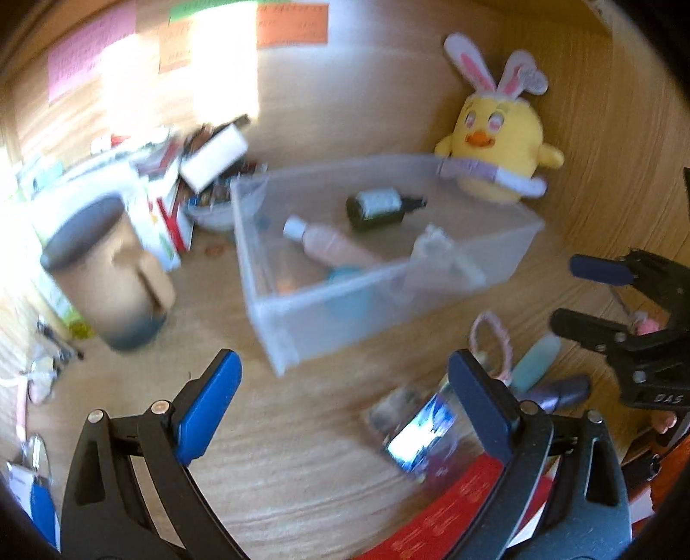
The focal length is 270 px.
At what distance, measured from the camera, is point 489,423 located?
6.6cm

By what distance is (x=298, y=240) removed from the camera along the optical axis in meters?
0.266

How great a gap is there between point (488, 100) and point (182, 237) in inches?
16.77

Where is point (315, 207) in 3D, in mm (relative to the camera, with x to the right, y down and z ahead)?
(-32, -76, 276)

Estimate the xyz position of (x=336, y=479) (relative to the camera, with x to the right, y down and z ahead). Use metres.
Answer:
(-0.005, 0.121, 0.125)

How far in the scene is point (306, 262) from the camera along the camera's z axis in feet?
0.829

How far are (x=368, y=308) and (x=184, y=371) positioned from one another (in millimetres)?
149

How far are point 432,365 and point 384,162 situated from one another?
0.212 meters

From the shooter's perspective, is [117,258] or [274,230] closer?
[117,258]

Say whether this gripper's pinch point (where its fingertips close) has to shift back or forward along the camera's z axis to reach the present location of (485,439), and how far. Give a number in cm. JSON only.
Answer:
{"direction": "back", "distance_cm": 6.6}

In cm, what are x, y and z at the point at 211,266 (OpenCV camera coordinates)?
(-13.9, -1.3, 25.2)

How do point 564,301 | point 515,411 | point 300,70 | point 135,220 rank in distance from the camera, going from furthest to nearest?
1. point 300,70
2. point 564,301
3. point 135,220
4. point 515,411

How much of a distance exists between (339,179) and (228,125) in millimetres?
135

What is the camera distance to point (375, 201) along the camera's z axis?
26.2 cm

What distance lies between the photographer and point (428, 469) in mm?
124

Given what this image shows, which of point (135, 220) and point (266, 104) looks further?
point (266, 104)

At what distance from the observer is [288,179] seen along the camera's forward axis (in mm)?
242

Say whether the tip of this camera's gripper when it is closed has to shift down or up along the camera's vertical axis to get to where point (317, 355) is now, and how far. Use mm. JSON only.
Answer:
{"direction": "down", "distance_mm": 21}

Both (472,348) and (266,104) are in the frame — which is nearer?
(472,348)

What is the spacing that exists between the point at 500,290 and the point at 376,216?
5.86 inches

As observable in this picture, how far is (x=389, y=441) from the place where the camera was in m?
0.129

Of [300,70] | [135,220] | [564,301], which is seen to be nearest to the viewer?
[135,220]

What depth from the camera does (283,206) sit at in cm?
26.0

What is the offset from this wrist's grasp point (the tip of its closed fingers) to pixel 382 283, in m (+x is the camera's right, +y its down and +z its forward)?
(0.021, -0.032, 0.018)

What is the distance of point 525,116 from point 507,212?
0.173m

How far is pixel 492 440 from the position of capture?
0.061 metres

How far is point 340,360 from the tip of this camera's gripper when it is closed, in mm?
60
